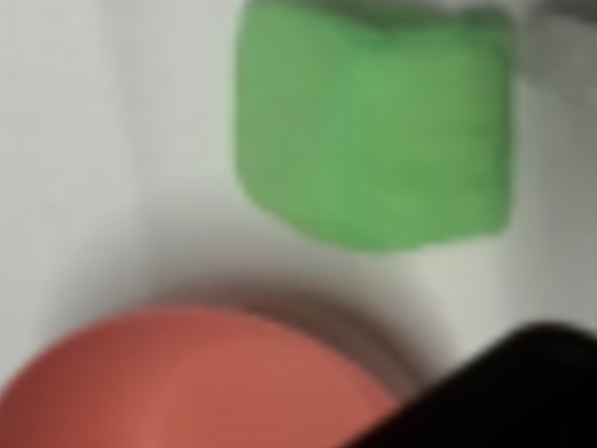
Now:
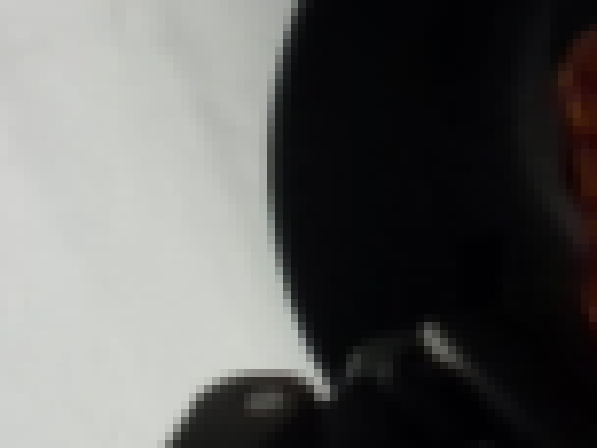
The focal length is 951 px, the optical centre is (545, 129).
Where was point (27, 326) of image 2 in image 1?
out of view
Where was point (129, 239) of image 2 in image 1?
out of view
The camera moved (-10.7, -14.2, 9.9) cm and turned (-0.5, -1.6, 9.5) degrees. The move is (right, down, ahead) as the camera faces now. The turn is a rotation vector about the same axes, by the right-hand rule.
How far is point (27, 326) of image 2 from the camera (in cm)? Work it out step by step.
Match in image 1: out of view, so can't triangulate
Estimated depth ≈ 24.3 cm
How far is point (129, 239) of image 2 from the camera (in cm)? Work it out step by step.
Match in image 1: out of view, so can't triangulate
Estimated depth ≈ 23.7 cm
